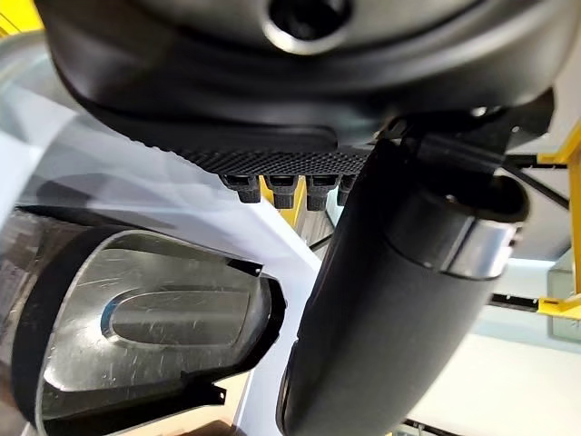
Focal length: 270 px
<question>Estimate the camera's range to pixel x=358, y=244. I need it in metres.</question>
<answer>0.072 m, roughly.</answer>
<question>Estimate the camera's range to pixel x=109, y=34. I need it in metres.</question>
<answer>0.047 m, roughly.</answer>
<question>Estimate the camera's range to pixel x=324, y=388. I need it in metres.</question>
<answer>0.093 m, roughly.</answer>
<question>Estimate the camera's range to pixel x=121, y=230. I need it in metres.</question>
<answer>0.191 m, roughly.</answer>
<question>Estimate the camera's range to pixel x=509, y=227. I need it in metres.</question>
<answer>0.055 m, roughly.</answer>
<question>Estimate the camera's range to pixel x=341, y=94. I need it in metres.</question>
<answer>0.052 m, roughly.</answer>
